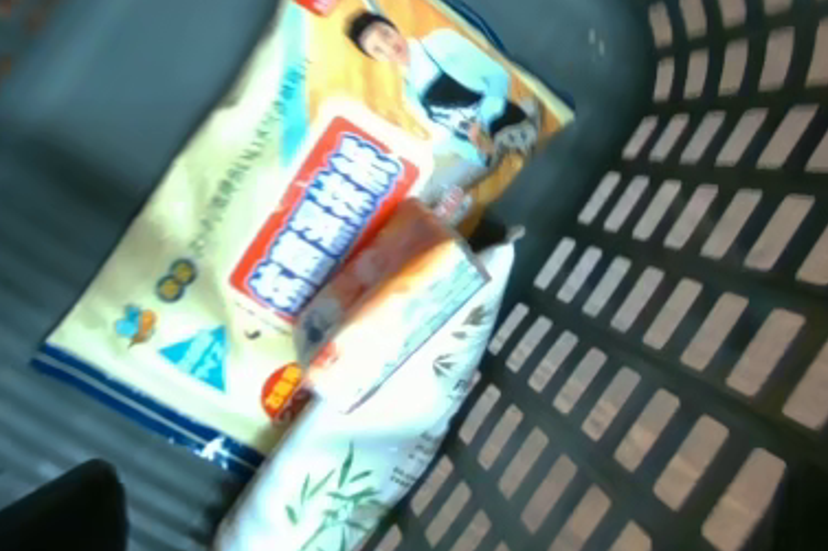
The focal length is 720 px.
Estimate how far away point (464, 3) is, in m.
0.33
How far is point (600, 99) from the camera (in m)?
0.34
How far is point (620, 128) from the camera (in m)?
0.34
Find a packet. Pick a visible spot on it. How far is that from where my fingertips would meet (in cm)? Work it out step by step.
Where the fingertips would meet: at (428, 499), depth ≈ 9.5 cm
Packet: at (381, 113), depth ≈ 28.1 cm
Ahead = object depth − fingertip depth = 28.1 − 9.5 = 18.6 cm
Right of the fingertips ≈ -2.0 cm
Down from the fingertips ≈ -8.6 cm
Straight-line distance = √(ahead² + right² + down²) = √(18.6² + (-2.0)² + (-8.6)²) = 20.6 cm
